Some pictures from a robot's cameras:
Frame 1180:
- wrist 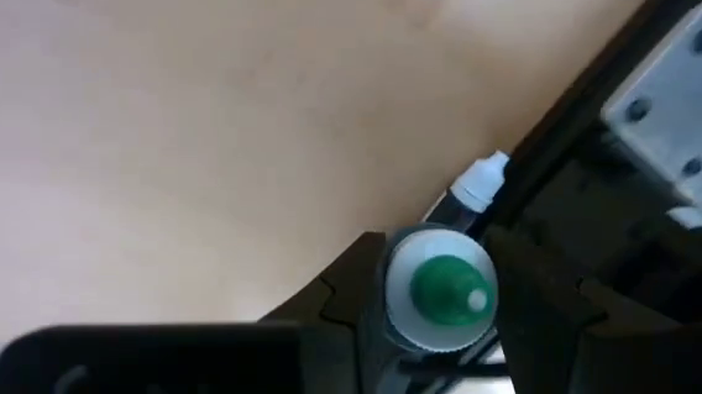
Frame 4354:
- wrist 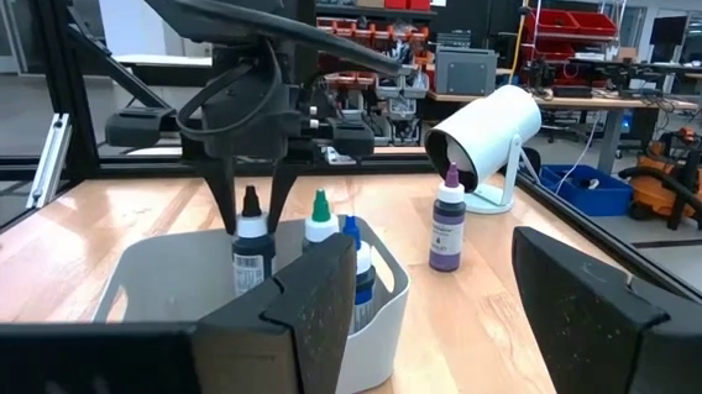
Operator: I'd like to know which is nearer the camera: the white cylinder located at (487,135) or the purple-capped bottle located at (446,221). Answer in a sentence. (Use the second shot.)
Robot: That's the purple-capped bottle.
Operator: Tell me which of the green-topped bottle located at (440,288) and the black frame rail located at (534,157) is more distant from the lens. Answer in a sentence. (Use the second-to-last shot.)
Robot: I think the black frame rail.
